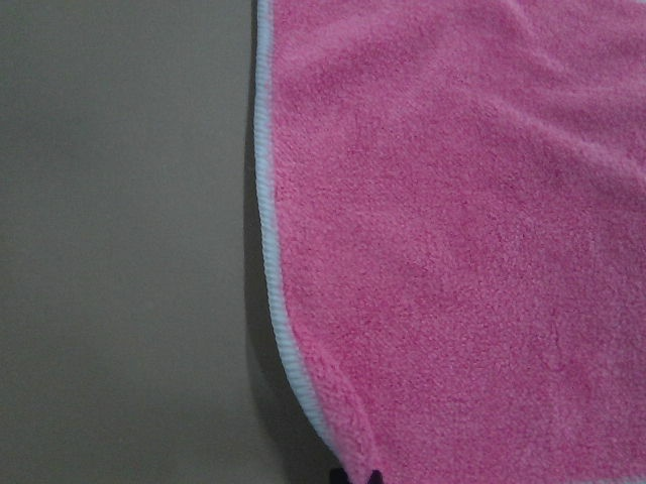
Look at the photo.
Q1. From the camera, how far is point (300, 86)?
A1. Approximately 188 millimetres

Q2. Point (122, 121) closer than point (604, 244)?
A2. Yes

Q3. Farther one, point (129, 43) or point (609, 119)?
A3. Point (609, 119)

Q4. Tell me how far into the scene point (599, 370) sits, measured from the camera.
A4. Approximately 192 millimetres

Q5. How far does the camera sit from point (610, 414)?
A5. Approximately 187 millimetres

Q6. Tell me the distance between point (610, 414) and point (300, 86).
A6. Approximately 181 millimetres

